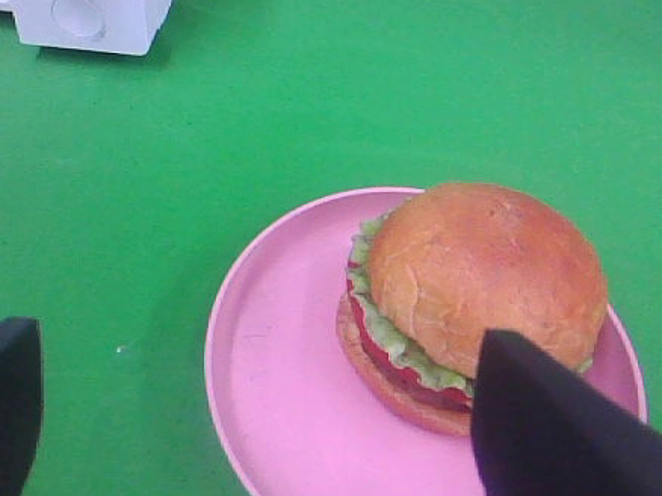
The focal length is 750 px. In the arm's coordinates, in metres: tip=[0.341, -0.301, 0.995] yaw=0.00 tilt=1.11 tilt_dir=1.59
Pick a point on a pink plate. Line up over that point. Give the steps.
Pink plate: pixel (280, 390)
Going straight down, the gripper lands: below the image
Error right in the image ~ 0.005 m
Error up in the image ~ 0.120 m
Image right, in the arm's axes = (cos(yaw), sin(yaw)) = (cos(0.00), sin(0.00)) = (1.000, 0.000)
Image up, in the arm's axes = (-sin(yaw), cos(yaw)) = (0.000, 1.000)
Move = error right * image right + error up * image up = 0.005 * (1.000, 0.000) + 0.120 * (0.000, 1.000) = (0.005, 0.120) m
Target = tip + move = (0.341, -0.301) + (0.005, 0.120) = (0.346, -0.181) m
Distance to move = sqrt(0.005**2 + 0.120**2) = 0.120 m
Lined up already (within 0.02 m)? 0.120 >= 0.02, so no
